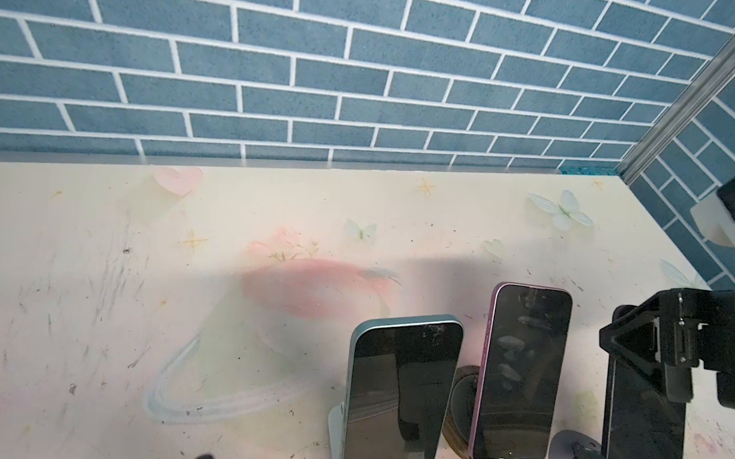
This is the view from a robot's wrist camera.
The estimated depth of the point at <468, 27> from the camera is 44.8 cm.
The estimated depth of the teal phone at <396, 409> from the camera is 22.0 cm.
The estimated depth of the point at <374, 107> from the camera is 50.5 cm.
